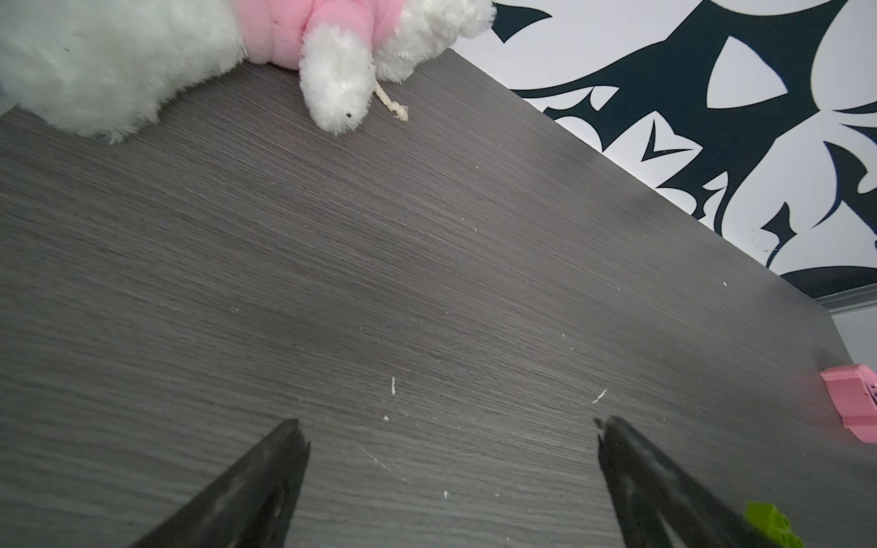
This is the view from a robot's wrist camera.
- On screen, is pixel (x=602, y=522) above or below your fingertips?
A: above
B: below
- B
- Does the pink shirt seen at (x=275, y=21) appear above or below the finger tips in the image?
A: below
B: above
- B
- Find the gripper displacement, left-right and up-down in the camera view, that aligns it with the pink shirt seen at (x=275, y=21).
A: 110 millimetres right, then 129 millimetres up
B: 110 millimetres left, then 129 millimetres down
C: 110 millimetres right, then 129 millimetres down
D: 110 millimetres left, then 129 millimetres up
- D
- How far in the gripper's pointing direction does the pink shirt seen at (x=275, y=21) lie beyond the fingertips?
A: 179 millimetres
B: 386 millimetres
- A
